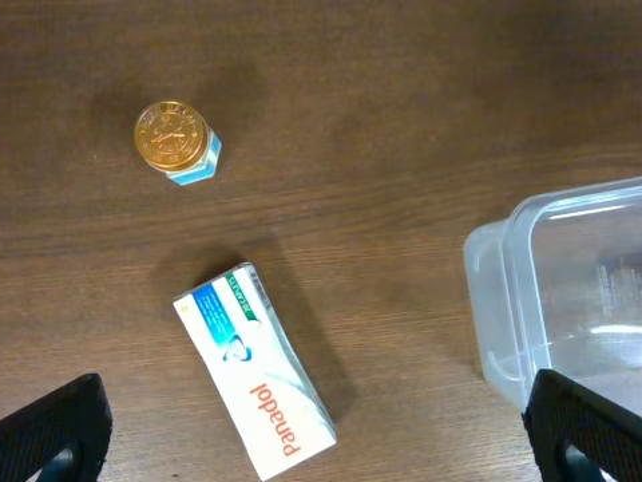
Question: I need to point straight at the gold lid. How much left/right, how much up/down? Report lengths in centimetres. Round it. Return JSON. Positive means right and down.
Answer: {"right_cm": -8, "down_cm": -2}

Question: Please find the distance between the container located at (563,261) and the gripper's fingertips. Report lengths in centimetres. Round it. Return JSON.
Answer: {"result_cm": 26}

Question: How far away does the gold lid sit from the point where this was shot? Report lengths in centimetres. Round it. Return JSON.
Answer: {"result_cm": 24}

